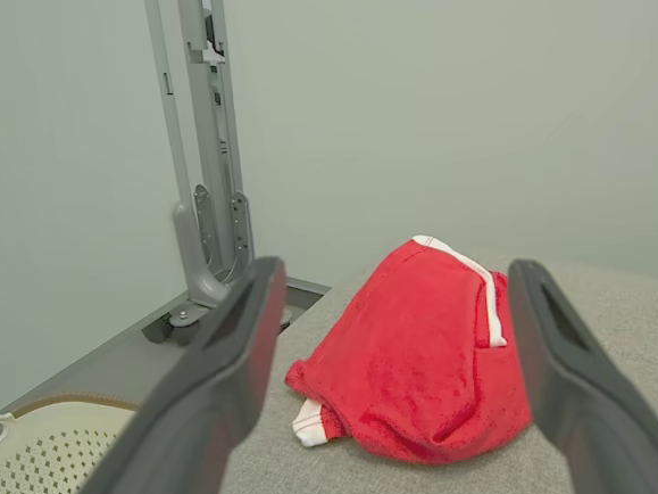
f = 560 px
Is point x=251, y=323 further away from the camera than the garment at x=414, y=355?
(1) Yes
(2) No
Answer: 2
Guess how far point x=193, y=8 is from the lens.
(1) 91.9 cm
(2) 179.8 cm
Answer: 1
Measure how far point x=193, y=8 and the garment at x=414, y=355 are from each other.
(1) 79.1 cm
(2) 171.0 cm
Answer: 1
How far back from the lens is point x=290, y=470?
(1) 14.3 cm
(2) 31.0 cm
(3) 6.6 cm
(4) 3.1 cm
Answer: 2
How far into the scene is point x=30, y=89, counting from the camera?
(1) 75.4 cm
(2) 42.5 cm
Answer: 1
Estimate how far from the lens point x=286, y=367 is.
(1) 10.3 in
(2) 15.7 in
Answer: 2
